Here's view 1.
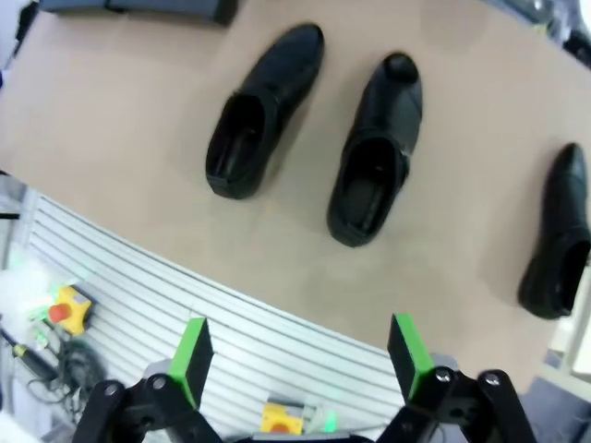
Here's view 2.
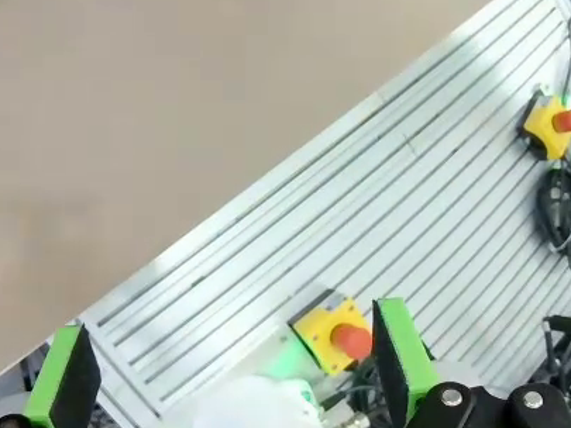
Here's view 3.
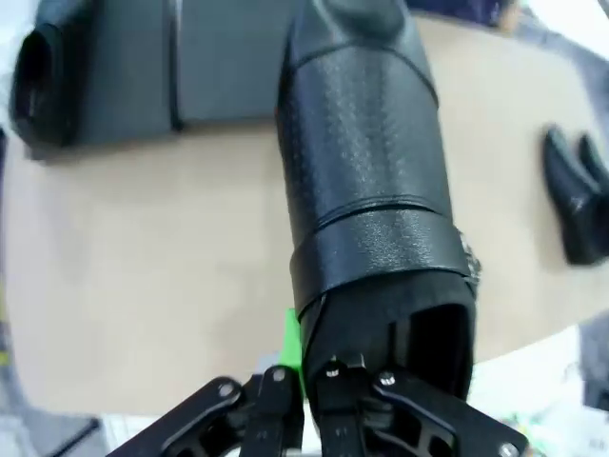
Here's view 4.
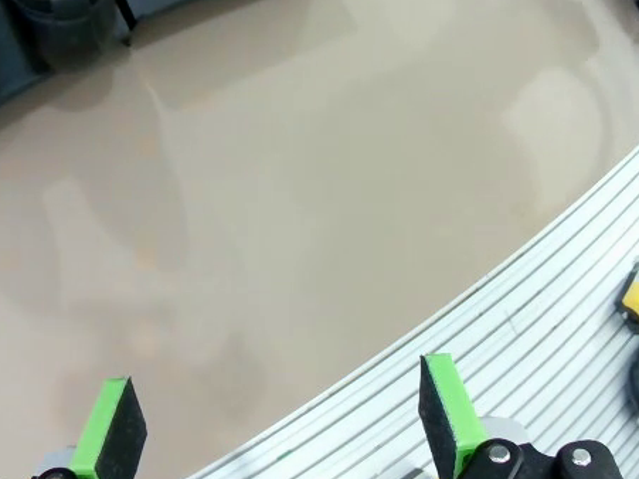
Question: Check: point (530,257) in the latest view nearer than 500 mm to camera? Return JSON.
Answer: {"value": false}

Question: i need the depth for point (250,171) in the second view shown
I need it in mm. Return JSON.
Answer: {"value_mm": 471}

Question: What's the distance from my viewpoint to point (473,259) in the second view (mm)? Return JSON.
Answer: {"value_mm": 759}

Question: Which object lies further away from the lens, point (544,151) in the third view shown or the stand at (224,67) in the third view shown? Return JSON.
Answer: {"value": "point (544,151) in the third view shown"}

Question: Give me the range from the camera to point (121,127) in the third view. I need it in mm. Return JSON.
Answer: {"value_mm": 351}

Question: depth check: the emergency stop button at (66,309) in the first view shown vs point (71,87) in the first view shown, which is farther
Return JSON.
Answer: {"value": "emergency stop button at (66,309) in the first view shown"}

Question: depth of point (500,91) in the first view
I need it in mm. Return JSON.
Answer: {"value_mm": 421}

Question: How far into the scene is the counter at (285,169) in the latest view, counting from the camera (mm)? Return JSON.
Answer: {"value_mm": 454}

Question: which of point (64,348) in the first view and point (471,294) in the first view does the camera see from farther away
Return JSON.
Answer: {"value": "point (64,348) in the first view"}

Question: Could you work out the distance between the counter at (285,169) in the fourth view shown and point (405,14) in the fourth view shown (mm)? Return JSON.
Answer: {"value_mm": 231}

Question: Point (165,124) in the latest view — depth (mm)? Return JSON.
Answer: {"value_mm": 426}

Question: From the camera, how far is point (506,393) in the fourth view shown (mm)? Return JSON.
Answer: {"value_mm": 653}

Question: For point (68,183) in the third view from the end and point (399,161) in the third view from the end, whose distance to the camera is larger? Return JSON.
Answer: {"value": "point (399,161) in the third view from the end"}

